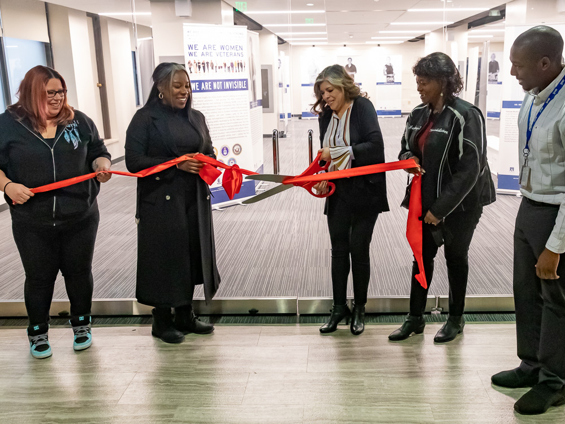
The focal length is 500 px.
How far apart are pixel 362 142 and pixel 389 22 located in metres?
1.58

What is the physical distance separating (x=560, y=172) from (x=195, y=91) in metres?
3.96

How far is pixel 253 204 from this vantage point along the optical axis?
6.39m

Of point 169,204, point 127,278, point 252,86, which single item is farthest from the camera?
point 252,86

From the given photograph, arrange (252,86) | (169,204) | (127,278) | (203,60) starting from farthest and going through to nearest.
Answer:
1. (252,86)
2. (203,60)
3. (127,278)
4. (169,204)

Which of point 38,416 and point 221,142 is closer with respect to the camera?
point 38,416

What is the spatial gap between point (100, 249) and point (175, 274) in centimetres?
188

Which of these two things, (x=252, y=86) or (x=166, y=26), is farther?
(x=252, y=86)

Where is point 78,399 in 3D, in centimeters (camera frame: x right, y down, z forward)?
(-106, 97, 260)

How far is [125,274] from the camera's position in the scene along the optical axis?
4132 mm

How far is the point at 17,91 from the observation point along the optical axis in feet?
9.80

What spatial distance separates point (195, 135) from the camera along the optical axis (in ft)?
9.78

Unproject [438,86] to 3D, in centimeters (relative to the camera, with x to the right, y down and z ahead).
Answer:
(82, -67, 261)

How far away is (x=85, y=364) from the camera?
2947 mm

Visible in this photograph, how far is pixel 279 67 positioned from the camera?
460 cm

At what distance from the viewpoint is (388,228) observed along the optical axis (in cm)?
518

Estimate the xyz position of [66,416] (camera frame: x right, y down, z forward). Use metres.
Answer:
(-1.06, 1.00, 2.45)

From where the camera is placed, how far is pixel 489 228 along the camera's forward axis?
197 inches

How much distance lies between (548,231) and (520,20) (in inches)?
131

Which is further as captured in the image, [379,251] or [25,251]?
[379,251]

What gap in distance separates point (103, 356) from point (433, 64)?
8.35 feet

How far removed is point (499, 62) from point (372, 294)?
11.9 ft

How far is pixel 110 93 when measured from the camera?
4.08m
